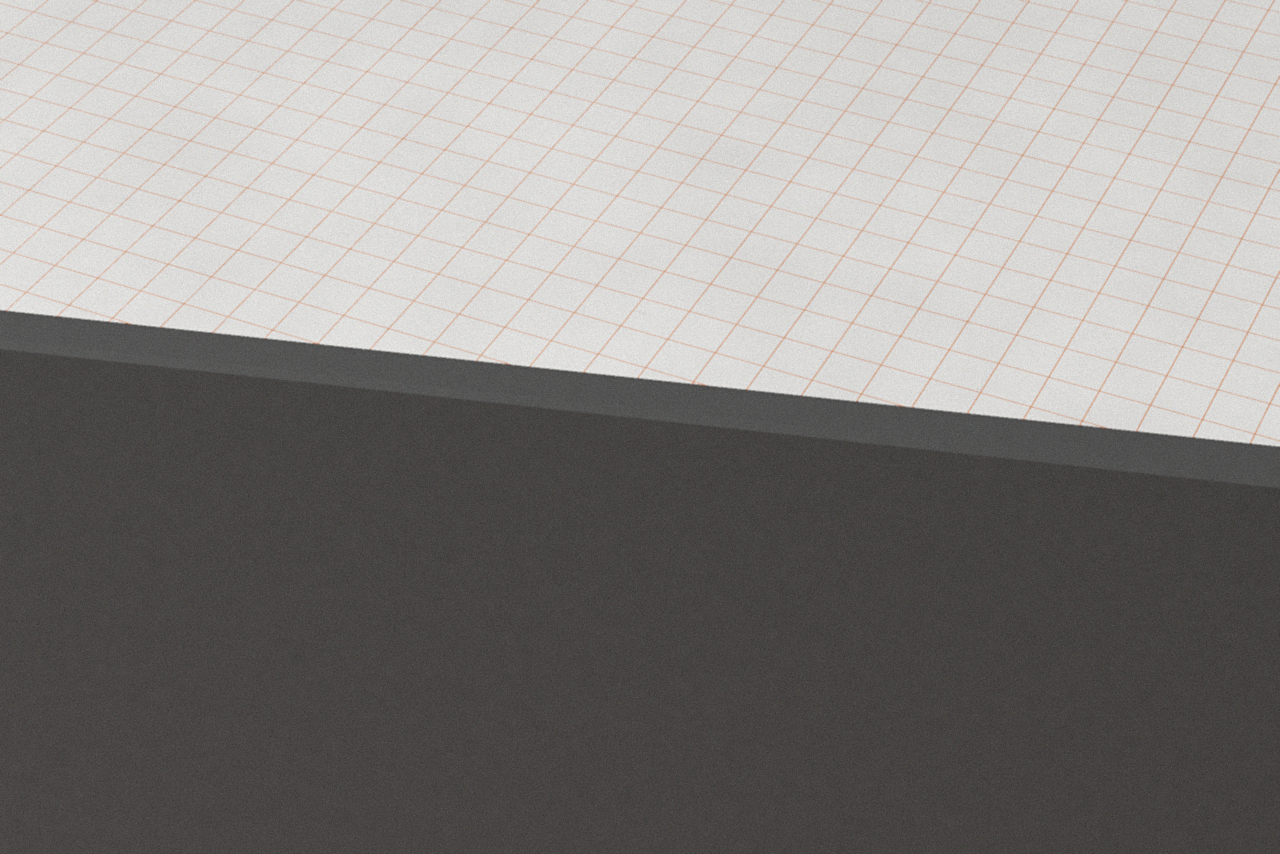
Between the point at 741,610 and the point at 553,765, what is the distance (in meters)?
0.052

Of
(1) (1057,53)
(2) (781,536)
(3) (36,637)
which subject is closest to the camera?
(2) (781,536)

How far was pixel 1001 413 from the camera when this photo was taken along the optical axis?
0.769m

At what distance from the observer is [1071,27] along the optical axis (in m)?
0.921

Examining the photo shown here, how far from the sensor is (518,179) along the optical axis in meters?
0.854

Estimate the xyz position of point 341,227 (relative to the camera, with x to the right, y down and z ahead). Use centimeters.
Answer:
(-8.4, -5.6, 83.5)

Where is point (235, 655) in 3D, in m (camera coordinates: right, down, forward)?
(-0.063, 0.036, 0.464)

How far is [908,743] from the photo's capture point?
1.479 ft

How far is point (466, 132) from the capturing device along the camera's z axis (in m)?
0.873

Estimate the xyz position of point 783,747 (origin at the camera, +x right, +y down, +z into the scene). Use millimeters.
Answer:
(22, 50, 457)

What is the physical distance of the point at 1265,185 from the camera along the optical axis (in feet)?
2.795

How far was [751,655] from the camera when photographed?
442 millimetres

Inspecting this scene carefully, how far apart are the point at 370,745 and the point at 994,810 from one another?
0.328 feet

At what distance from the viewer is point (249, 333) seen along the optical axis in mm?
796

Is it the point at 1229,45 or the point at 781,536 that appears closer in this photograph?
the point at 781,536

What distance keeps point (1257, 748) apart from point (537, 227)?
1.404 ft

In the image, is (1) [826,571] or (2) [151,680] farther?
(2) [151,680]

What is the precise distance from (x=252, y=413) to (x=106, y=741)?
8.8cm

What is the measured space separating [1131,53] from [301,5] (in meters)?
0.259

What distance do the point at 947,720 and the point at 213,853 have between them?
0.135 meters

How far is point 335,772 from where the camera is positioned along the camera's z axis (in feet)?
1.577

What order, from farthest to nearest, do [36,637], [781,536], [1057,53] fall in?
[1057,53]
[36,637]
[781,536]
